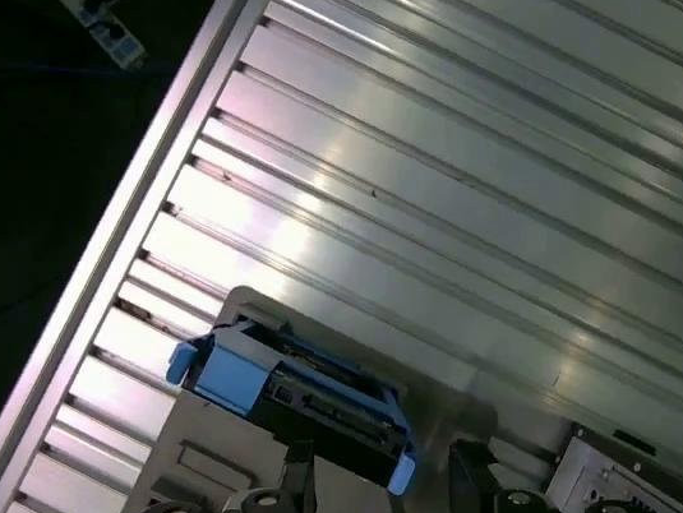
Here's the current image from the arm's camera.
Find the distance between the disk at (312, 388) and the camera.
0.232 meters
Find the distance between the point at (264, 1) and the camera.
0.389 meters
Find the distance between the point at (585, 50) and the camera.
0.387 meters
